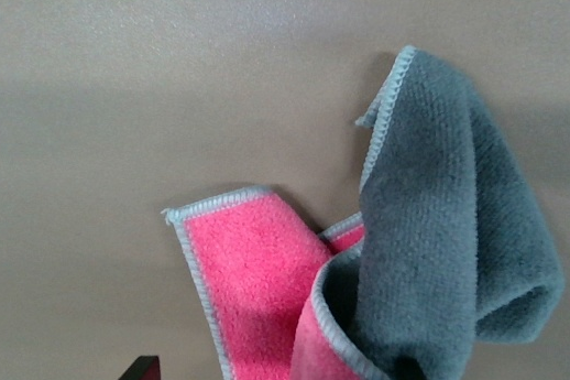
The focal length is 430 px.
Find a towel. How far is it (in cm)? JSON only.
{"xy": [455, 266], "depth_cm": 14.2}
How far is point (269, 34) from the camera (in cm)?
17.3
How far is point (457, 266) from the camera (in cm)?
14.2
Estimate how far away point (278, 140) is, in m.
0.186
